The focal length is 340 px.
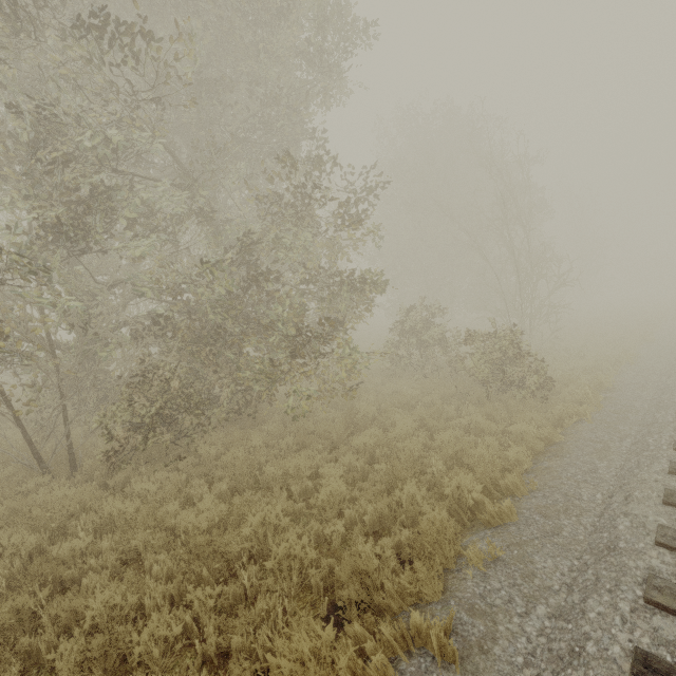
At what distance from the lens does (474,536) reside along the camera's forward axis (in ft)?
15.3

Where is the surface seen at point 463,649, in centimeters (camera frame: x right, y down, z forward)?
(112, 278, 302)

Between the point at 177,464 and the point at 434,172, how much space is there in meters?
24.7

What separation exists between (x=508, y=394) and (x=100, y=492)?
10326 millimetres

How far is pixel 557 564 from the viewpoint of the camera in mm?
3855

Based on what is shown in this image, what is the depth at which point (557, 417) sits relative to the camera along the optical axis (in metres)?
8.41

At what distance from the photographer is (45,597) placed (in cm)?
406

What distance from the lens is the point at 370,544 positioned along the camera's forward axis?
4.44 m

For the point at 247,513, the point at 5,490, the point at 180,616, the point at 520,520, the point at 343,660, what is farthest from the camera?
the point at 5,490

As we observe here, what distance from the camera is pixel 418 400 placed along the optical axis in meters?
10.8

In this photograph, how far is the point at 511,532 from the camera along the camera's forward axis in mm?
4422

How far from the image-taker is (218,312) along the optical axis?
863 cm

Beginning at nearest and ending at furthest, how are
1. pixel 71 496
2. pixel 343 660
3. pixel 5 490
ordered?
pixel 343 660, pixel 71 496, pixel 5 490

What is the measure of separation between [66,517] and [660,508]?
29.3 ft

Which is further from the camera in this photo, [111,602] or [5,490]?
[5,490]

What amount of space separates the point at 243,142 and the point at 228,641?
11641 mm

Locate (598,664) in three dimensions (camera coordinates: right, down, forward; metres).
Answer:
(2.09, 2.62, 2.71)

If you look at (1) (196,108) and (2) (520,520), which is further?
(1) (196,108)

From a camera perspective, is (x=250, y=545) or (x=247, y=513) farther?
(x=247, y=513)

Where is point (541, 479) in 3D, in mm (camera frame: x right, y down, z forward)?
(3414, 2368, 5676)

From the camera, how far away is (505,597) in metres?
3.49

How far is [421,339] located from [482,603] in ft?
34.9

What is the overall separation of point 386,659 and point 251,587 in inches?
88.7
